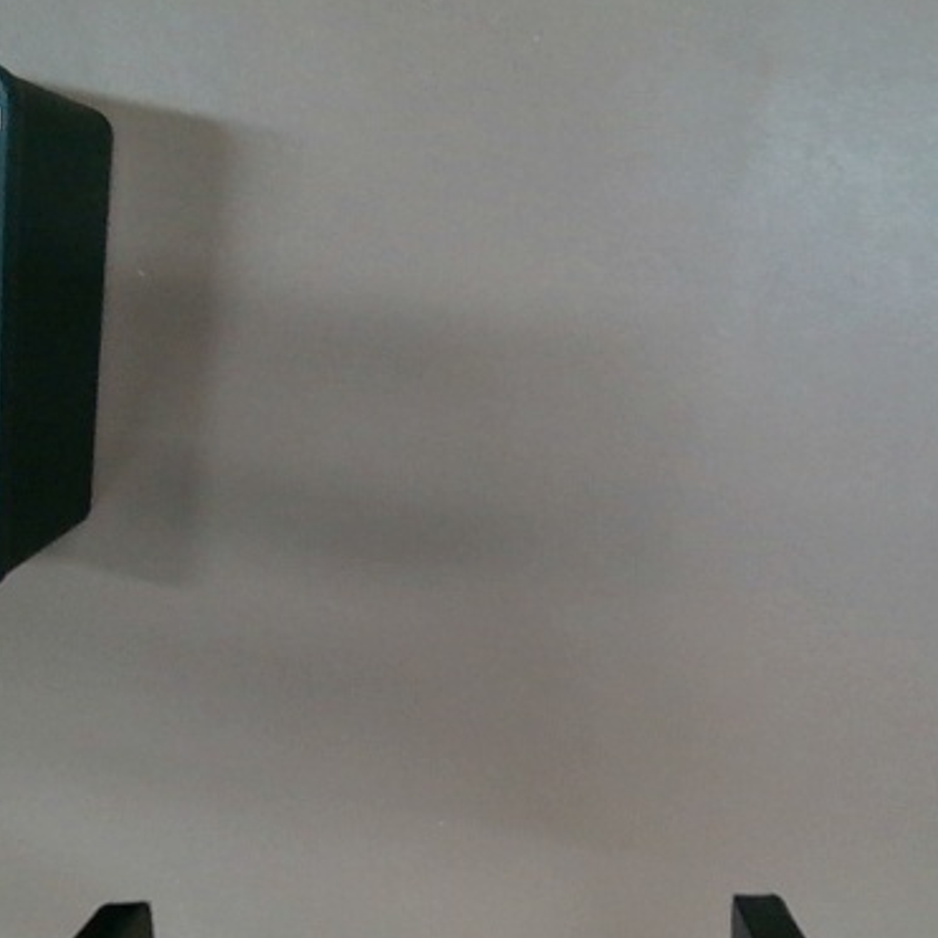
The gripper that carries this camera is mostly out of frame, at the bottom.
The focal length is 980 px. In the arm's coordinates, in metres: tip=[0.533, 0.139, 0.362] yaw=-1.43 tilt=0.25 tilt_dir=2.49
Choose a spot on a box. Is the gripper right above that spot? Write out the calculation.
Box: pixel (6, 163)
Going straight down, the gripper lands at: (604, 477)
Error right in the image ≈ -0.247 m
Error up in the image ≈ 0.149 m
Image right, in the arm's axes = (cos(yaw), sin(yaw)) = (cos(-1.43), sin(-1.43)) = (0.140, -0.990)
Image up, in the arm's axes = (-sin(yaw), cos(yaw)) = (0.990, 0.140)
Move = error right · image right + error up · image up = -0.247 · (0.140, -0.990) + 0.149 · (0.990, 0.140) = (0.113, 0.265) m
Target = tip + move = (0.533, 0.139) + (0.113, 0.265) = (0.646, 0.404) m
Length of the move = √(0.113² + 0.265²) = 0.288 m
Lined up (within 0.02 m)? 0.288 ≥ 0.02, so no
